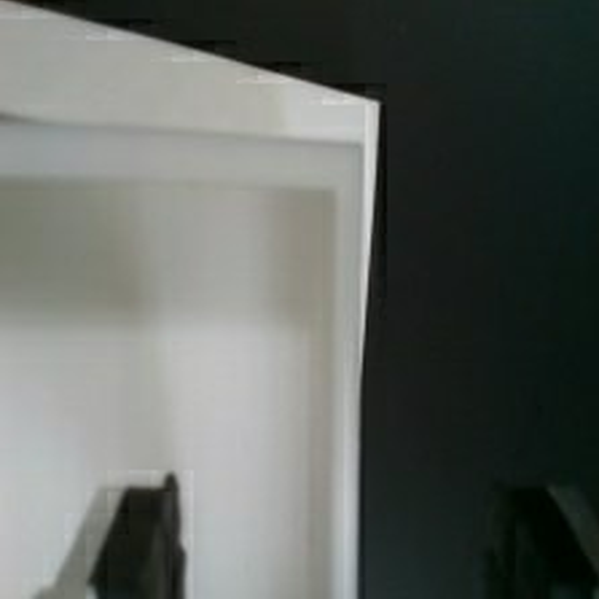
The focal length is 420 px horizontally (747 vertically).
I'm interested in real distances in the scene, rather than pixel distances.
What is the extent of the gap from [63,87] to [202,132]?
45 mm

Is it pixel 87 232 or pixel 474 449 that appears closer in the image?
pixel 87 232

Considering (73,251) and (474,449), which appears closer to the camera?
(73,251)

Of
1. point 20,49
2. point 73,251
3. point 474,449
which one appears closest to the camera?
point 20,49

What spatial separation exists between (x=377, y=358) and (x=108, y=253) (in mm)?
116

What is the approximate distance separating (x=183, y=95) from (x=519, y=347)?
0.162 meters

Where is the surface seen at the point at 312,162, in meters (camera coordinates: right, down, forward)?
(0.005, -0.028, 0.153)

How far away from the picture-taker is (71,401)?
174 millimetres

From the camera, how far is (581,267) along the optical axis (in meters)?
0.202

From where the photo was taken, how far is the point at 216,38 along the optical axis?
173 millimetres

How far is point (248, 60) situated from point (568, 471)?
7.38 inches

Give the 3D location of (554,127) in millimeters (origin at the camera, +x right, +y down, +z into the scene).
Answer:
(118, -45, 196)

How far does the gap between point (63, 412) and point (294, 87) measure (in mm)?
119

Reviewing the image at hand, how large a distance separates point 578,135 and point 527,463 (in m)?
0.090

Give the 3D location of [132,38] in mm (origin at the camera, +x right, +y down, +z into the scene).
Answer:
(-55, -48, 141)

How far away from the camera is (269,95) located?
0.483 feet

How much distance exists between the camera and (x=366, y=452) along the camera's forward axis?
0.193 m

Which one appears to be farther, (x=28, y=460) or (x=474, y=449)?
(x=474, y=449)

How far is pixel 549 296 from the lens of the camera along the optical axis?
20.0cm

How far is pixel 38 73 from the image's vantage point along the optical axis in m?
0.139

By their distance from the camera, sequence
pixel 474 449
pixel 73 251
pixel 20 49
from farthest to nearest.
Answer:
pixel 474 449, pixel 73 251, pixel 20 49

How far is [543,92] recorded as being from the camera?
7.63 inches

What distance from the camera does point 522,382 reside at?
0.661ft
